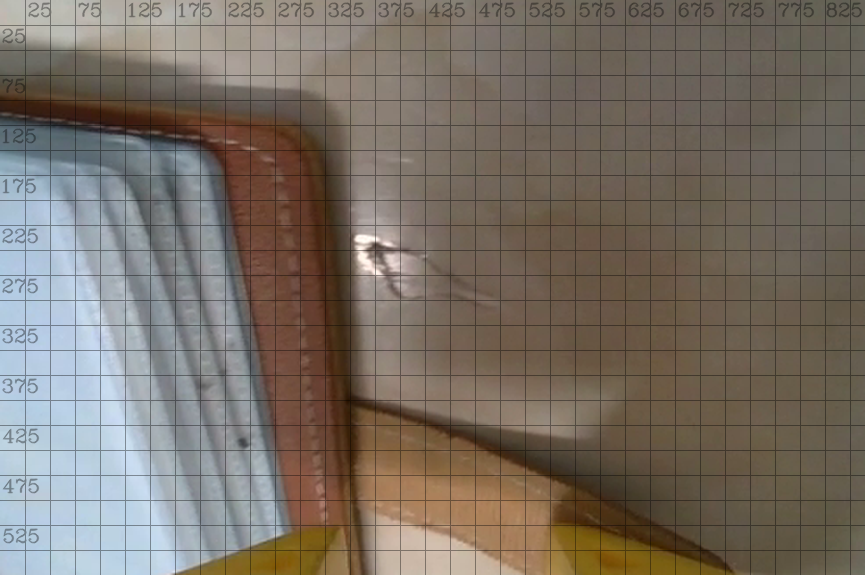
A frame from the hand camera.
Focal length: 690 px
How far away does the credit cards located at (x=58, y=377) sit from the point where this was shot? 9.5 cm
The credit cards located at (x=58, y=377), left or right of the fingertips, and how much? 5.4 cm left
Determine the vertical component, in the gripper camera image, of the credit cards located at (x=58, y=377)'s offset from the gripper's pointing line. 2.1 cm up
